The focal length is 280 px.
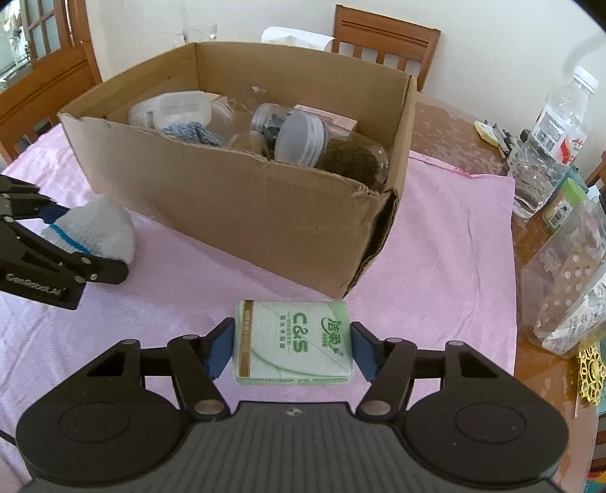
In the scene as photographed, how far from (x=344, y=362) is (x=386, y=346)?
0.038 metres

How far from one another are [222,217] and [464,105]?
3.698 ft

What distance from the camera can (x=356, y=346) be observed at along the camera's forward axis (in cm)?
12.4

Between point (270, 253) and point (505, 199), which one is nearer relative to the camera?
point (270, 253)

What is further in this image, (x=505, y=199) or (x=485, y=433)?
(x=505, y=199)

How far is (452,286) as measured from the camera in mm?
210

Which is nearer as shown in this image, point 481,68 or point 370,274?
point 370,274

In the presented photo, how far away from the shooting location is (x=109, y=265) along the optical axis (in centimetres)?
16.4

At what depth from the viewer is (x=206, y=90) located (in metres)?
0.338

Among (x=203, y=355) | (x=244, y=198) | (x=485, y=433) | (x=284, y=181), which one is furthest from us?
(x=244, y=198)

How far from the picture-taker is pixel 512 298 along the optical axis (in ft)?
0.678

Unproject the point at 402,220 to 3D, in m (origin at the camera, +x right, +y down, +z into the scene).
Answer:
(0.101, -0.037, 0.248)

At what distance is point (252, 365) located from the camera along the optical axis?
0.404 feet

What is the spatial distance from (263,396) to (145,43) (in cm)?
186.6

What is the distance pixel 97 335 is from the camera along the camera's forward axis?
0.552 feet

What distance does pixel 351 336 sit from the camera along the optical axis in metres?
0.131

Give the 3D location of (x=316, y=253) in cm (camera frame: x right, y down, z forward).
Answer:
(1.3, -0.4, 16.2)

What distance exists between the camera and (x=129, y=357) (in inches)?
2.88

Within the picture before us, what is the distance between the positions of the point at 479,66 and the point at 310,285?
3.595 ft

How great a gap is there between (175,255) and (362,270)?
0.143 metres

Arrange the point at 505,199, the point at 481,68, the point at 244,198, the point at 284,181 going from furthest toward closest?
the point at 481,68 → the point at 505,199 → the point at 244,198 → the point at 284,181

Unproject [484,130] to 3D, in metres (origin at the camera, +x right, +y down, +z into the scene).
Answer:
(0.358, -0.244, 0.399)

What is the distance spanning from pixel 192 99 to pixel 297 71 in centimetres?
12.8
